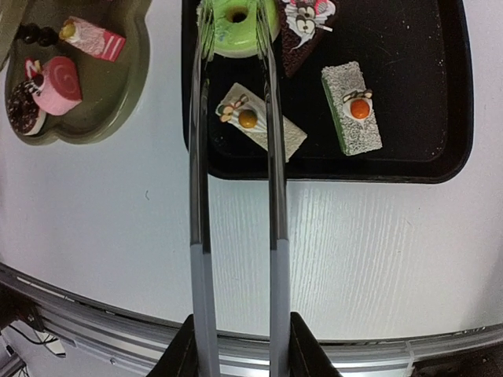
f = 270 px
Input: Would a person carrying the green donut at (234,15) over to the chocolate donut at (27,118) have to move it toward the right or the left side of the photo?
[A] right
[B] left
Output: [B] left
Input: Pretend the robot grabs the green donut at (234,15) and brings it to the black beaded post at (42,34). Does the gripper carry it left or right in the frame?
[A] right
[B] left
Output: [B] left
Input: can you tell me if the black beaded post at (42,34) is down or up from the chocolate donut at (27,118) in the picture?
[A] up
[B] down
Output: [A] up
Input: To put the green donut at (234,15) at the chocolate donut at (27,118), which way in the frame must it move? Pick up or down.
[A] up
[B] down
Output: [B] down
